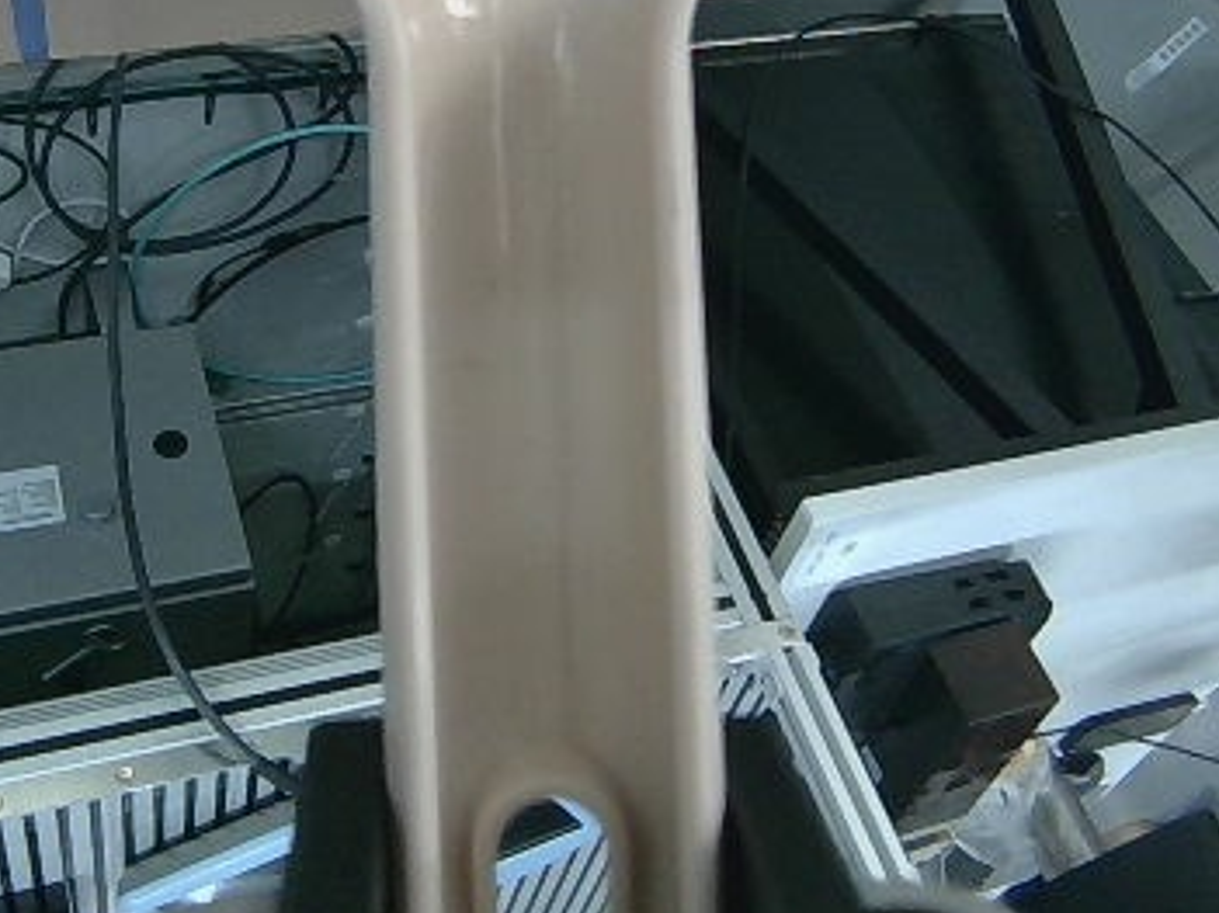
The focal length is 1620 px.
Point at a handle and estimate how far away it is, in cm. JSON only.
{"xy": [546, 567], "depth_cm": 15.7}
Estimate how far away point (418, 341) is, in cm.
15.4
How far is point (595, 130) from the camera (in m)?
0.162
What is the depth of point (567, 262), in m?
0.161
